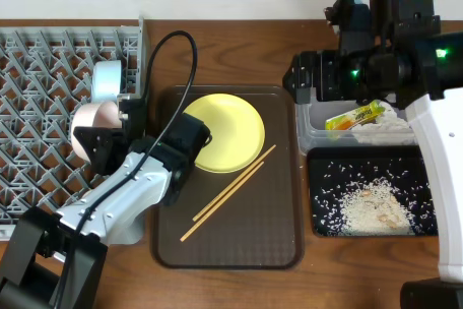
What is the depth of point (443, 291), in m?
0.427
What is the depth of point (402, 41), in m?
0.461
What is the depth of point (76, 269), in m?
0.449
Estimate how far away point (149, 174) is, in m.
0.584
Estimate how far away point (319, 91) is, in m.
0.609
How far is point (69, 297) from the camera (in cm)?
45.2
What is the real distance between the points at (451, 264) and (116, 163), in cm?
47.8
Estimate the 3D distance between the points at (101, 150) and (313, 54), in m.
0.351
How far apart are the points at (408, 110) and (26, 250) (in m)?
0.411
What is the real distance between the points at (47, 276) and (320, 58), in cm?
42.6
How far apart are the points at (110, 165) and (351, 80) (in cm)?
37.3
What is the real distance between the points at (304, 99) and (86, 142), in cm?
36.2
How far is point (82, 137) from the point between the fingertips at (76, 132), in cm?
1.6
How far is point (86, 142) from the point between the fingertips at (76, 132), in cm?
2.8
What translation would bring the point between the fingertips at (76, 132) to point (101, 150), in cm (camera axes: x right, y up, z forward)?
5.0, -3.4, -4.4
